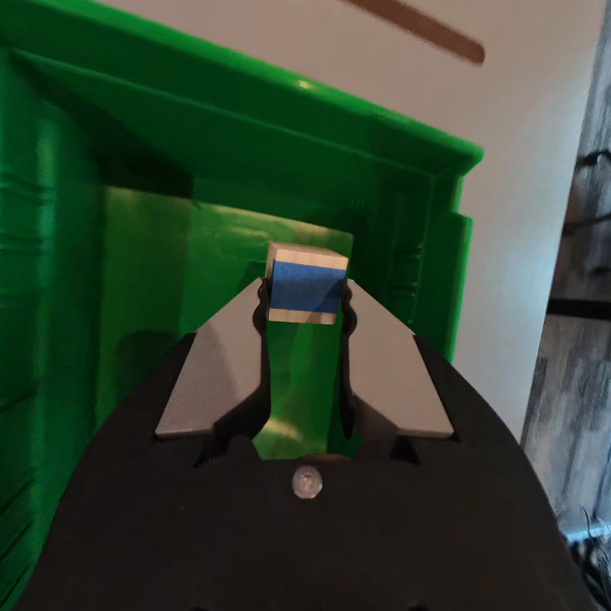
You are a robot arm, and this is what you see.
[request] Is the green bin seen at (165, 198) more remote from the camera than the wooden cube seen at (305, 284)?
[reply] Yes
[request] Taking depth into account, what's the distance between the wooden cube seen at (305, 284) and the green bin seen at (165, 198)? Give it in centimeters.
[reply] My estimate is 12.3 cm.
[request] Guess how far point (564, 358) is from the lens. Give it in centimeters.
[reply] 150.1 cm from the camera.
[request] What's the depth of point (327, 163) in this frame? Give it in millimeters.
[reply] Estimated at 150 mm.
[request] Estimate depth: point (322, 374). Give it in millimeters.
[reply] Roughly 227 mm.
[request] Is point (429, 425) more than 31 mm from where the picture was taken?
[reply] Yes
